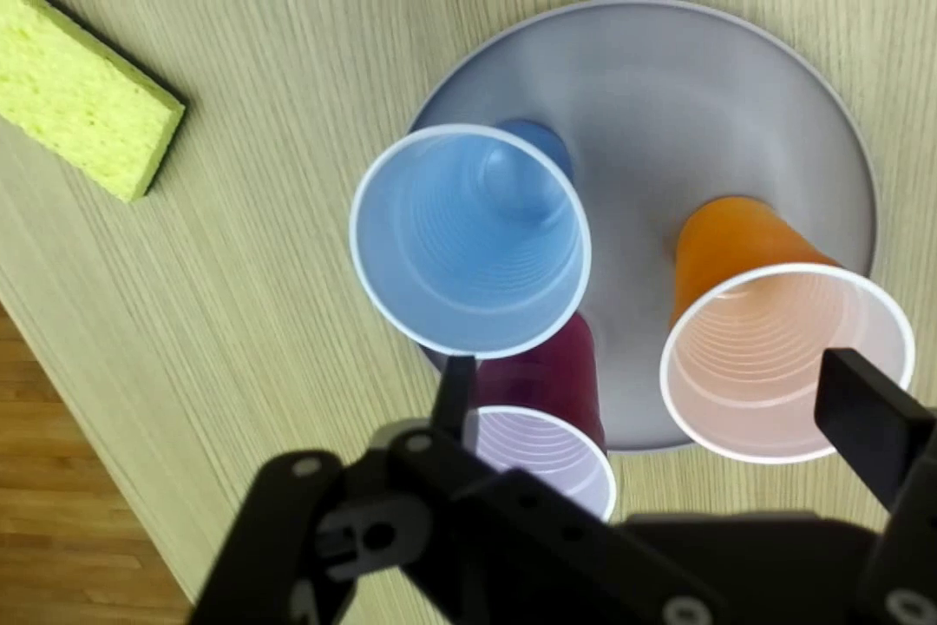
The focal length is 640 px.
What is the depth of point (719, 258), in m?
0.25
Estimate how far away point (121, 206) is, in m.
0.39
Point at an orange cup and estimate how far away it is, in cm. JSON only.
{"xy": [771, 305], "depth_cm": 31.8}
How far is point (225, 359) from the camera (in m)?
0.44
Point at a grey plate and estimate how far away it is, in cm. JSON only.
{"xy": [694, 115], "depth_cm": 31.5}
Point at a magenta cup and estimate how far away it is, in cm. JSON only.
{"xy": [540, 432], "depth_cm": 29.8}
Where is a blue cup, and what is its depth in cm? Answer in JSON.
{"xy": [471, 250], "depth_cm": 30.2}
